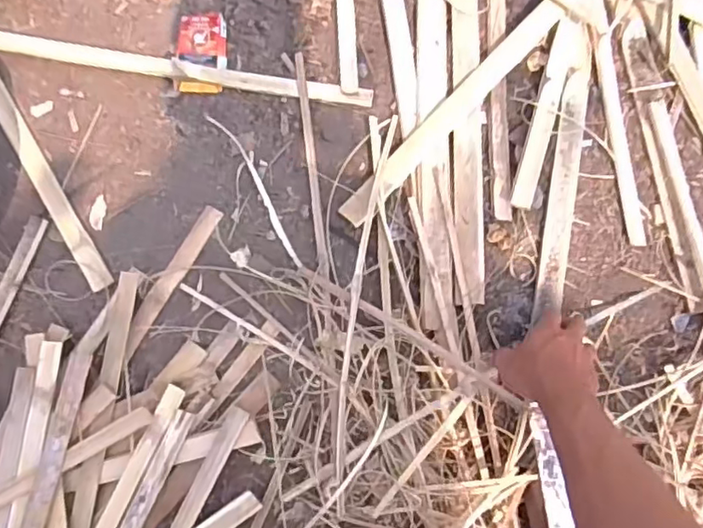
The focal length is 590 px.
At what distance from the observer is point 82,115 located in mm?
836

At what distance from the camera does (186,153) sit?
2.649 feet

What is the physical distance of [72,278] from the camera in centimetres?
77.4

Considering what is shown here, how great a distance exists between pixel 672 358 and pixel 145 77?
772 millimetres

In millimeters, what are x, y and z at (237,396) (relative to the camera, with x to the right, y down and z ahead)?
(-139, 165, 726)

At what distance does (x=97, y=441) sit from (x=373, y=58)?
0.585 m

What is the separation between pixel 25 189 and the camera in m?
0.816

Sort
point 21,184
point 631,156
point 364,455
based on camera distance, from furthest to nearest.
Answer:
1. point 21,184
2. point 631,156
3. point 364,455

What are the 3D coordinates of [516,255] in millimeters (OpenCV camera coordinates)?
(206, -9, 730)

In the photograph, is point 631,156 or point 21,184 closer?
point 631,156

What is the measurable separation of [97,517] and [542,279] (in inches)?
23.53

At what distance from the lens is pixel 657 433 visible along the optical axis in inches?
25.40

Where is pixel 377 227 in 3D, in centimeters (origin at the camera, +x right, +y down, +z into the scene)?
(3.3, -4.1, 72.4)

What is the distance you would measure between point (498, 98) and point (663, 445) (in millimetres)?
465

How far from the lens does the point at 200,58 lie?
0.824 metres

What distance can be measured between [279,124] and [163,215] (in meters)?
0.191

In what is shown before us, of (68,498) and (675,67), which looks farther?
(675,67)

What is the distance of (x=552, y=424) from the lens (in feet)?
1.585

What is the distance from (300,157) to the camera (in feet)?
2.571

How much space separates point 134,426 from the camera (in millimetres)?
679

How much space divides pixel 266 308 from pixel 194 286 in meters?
0.096

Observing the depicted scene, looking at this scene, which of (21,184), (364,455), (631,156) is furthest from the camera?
(21,184)

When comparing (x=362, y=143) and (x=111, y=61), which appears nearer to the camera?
(x=362, y=143)
